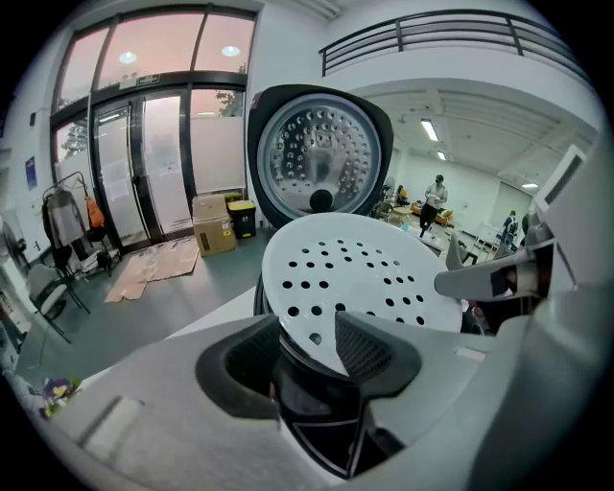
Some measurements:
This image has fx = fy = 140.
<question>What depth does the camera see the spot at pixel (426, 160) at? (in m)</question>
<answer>About 4.145 m from the camera.</answer>
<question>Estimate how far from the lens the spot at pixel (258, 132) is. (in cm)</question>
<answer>Somewhere near 17.1 cm.</answer>
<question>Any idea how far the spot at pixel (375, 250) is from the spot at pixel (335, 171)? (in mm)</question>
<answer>Just about 158 mm.</answer>
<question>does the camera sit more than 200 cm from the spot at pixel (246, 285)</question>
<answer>No</answer>
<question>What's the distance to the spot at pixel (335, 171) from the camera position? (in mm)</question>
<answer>The spot at pixel (335, 171) sits about 245 mm away.</answer>
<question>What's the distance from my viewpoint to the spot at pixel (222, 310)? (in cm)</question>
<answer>33.9 cm, roughly.</answer>
